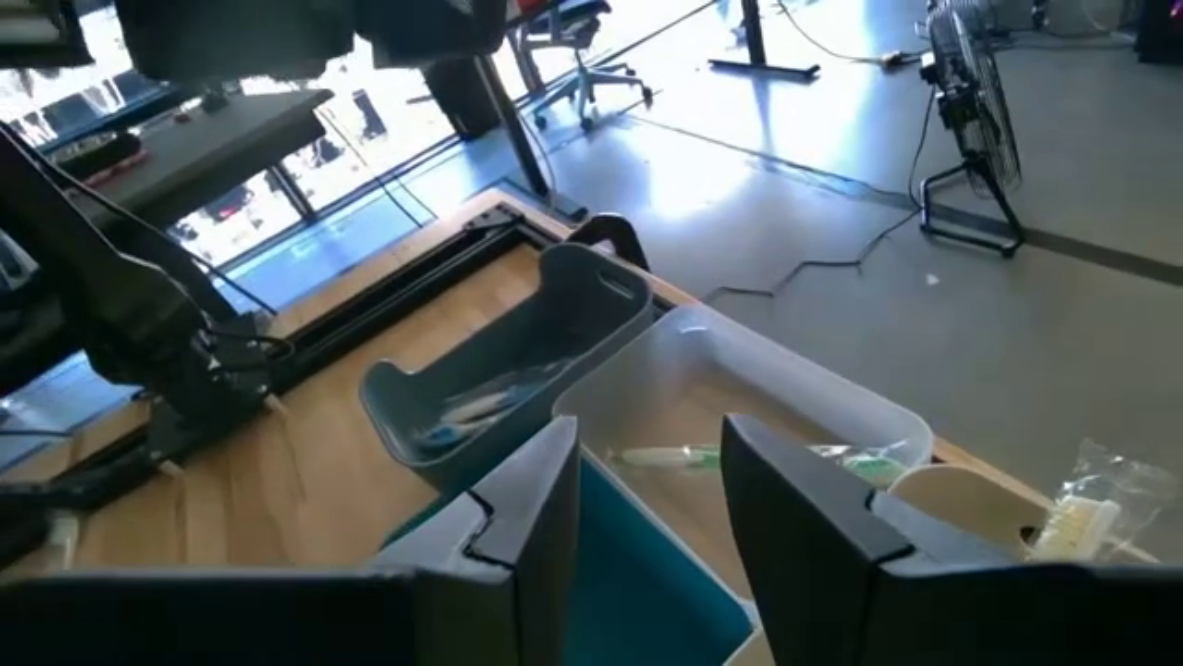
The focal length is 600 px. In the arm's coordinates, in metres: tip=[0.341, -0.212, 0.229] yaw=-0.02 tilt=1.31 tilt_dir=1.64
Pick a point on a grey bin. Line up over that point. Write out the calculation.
Grey bin: pixel (585, 313)
Spot straight below the gripper: below the picture
Error right in the picture ≈ -0.093 m
Error up in the picture ≈ 0.344 m
Picture right, in the arm's axes = (cos(yaw), sin(yaw)) = (cos(-0.02), sin(-0.02)) = (1.000, -0.020)
Picture up, in the arm's axes = (-sin(yaw), cos(yaw)) = (0.020, 1.000)
Move = error right × picture right + error up × picture up = -0.093 × (1.000, -0.020) + 0.344 × (0.020, 1.000) = (-0.086, 0.346) m
Target = tip + move = (0.341, -0.212) + (-0.086, 0.346) = (0.255, 0.134) m
Length of the move = √((-0.086)² + 0.346²) = 0.357 m
Lined up before moving (within 0.02 m)? 0.357 ≥ 0.02, so no
